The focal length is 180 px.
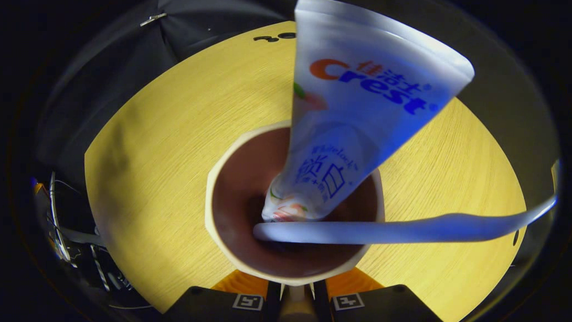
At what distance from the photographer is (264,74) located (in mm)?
281

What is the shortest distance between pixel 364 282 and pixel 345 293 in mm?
15

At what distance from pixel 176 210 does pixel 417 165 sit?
0.332m

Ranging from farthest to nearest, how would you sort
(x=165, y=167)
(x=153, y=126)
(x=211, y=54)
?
(x=211, y=54), (x=153, y=126), (x=165, y=167)

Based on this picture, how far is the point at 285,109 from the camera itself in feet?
0.795

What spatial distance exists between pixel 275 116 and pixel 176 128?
0.556 feet

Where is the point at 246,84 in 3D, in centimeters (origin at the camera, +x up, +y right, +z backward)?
(14.8, -6.8, -27.3)

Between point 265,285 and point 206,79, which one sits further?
point 206,79

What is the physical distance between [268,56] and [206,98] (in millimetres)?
161

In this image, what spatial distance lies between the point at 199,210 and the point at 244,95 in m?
0.202

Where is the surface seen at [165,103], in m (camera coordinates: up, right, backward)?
(0.135, -0.241, -0.280)

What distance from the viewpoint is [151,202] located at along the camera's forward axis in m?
0.204

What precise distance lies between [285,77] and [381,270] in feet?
1.141

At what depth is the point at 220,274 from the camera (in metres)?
0.160

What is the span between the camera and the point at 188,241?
7.06 inches

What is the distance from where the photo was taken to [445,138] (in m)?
0.204

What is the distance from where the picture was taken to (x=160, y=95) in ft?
0.971

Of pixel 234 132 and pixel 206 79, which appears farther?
pixel 206 79

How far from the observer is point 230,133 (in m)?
0.234

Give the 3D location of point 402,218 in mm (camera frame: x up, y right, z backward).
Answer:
(-76, 140, -169)

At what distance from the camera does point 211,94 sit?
0.273 m

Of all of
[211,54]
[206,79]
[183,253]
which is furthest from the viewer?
[211,54]

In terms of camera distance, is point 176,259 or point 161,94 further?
point 161,94
